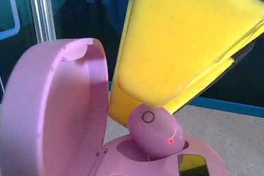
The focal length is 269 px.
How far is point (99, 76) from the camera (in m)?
0.09
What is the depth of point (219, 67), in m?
0.11
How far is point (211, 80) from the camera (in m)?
0.12
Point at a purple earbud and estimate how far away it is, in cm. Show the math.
Position in the image: (155, 131)
Opposite edges: (134, 109), (177, 152)
Size in the image = √((177 − 134)² + (152 − 109)²) = 61 px
Physical size ≈ 1.9 cm
Depth = focal length × physical size / size in the image = 269 × 1.9 / 61 = 8.4 cm
